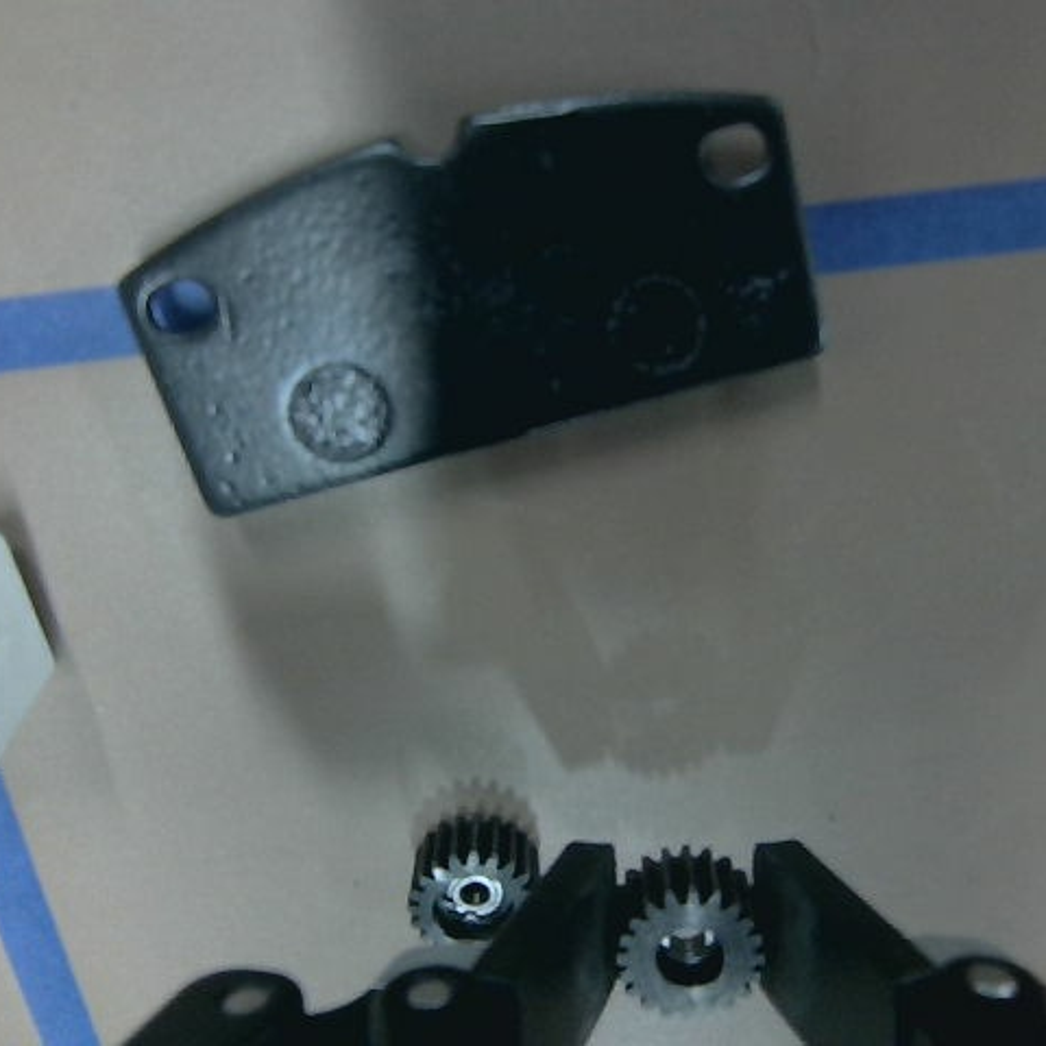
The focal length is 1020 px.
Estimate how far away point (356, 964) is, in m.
0.194
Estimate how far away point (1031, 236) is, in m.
0.149
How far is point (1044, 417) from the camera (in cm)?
15.9
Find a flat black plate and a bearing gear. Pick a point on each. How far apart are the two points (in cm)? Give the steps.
Flat black plate: pixel (478, 284), depth ≈ 13.9 cm
Bearing gear: pixel (685, 953), depth ≈ 14.5 cm
Difference across the image ≈ 9.8 cm
Depth difference = 14.5 - 13.9 = 0.6 cm
Distance = √(difference across the image² + depth difference²) = √(9.8² + 0.6²) = 9.8 cm
